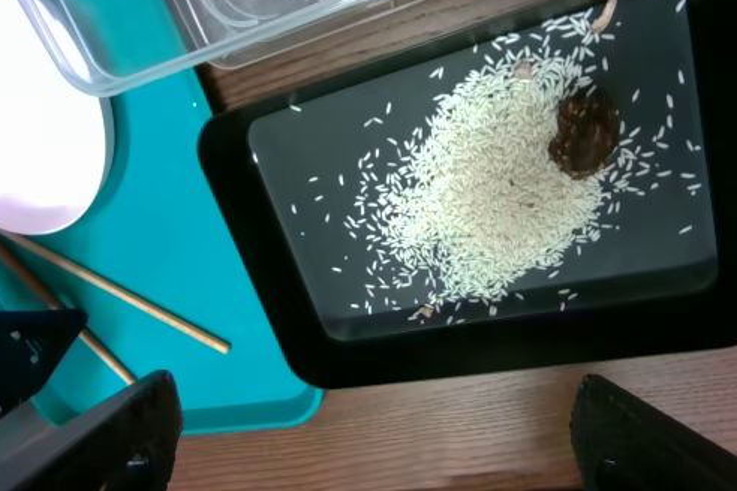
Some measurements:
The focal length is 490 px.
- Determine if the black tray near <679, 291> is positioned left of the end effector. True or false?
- False.
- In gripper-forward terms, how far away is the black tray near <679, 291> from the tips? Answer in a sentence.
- The axial distance from the jaws to the black tray near <679, 291> is 16.6 centimeters.
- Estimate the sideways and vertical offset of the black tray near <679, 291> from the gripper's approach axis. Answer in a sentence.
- To center the black tray near <679, 291> on the tool axis, the gripper moves 17.5 centimeters to the right and 8.1 centimeters down.
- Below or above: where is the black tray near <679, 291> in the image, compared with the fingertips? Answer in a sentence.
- The black tray near <679, 291> appears above the fingertips in the image.
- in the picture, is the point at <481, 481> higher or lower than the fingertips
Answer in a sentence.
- The point at <481, 481> is lower in the picture.
